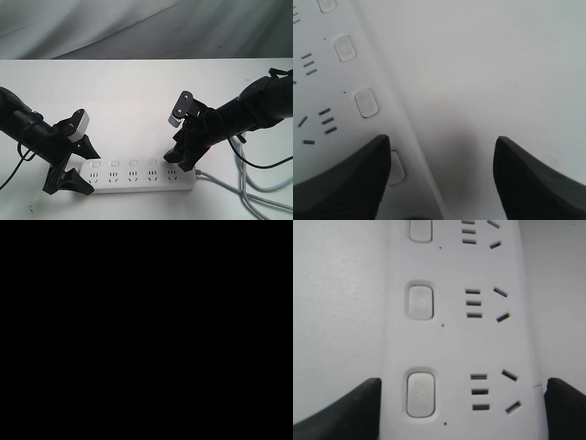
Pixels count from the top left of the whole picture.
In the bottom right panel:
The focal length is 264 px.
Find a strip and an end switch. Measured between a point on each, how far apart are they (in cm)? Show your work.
Strip: at (464, 344), depth ≈ 11.7 cm
End switch: at (420, 394), depth ≈ 10.8 cm
Offset in the image plane ≈ 2.6 cm
Depth offset = 11.7 - 10.8 = 0.9 cm
Straight-line distance = √(offset in the image plane² + depth offset²) = √(2.6² + 0.9²) = 2.8 cm
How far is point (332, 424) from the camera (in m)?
0.078
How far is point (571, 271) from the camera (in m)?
0.176
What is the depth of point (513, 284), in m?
0.133
